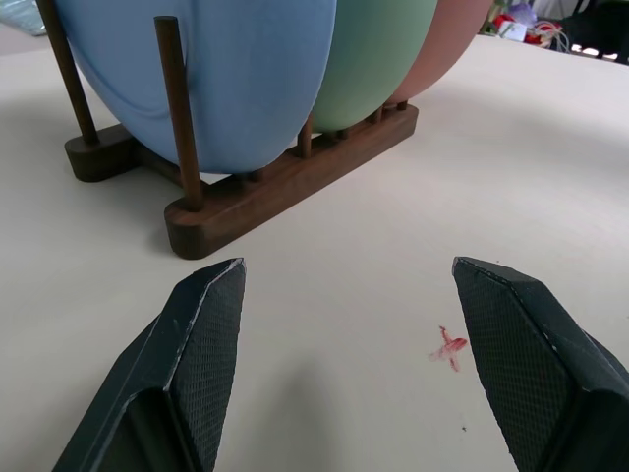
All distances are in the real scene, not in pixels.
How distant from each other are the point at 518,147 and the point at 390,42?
0.176 metres

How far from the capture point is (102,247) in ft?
0.584

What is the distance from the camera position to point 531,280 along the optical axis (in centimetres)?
7.8

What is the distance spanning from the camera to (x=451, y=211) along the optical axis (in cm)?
22.3

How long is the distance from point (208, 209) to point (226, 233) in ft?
0.047

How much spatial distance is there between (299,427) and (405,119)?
0.757ft

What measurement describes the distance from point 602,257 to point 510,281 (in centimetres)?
16.8

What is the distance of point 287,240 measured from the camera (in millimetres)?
193

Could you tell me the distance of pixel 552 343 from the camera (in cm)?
6.3

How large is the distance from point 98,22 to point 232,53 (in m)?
0.085

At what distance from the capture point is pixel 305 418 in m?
0.123

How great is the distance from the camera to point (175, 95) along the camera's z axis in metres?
0.138

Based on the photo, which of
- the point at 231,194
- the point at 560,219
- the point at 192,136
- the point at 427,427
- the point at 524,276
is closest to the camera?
the point at 524,276

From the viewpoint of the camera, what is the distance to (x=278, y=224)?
20.2 cm

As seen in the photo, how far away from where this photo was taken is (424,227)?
0.687 feet

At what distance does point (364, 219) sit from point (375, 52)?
8.3cm

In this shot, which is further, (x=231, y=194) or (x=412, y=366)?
(x=231, y=194)

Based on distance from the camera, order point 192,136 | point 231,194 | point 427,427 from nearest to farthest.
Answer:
point 427,427
point 192,136
point 231,194

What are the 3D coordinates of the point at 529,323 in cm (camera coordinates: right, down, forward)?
(3.8, 1.5, 6.8)

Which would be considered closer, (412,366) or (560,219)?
(412,366)

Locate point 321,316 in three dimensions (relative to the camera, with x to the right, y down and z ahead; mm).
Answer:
(3, 31, 157)

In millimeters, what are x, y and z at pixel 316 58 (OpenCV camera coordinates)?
(1, -61, 129)

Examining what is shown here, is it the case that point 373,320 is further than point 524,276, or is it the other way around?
point 373,320
